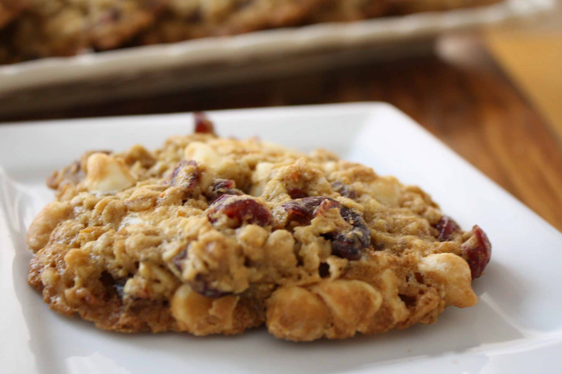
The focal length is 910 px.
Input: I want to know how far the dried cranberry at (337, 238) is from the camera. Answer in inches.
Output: I'd say 6.5 in.
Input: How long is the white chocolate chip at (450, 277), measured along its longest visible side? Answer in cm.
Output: About 1.2 cm, I think.
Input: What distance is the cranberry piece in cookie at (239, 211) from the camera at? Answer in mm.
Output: Somewhere near 162 mm.
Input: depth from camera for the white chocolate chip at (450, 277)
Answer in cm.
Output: It's 16.5 cm away.
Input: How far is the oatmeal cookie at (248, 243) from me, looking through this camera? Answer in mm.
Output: Estimated at 158 mm.
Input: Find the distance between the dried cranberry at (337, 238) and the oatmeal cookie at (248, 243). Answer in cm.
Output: Close to 1.8 cm.
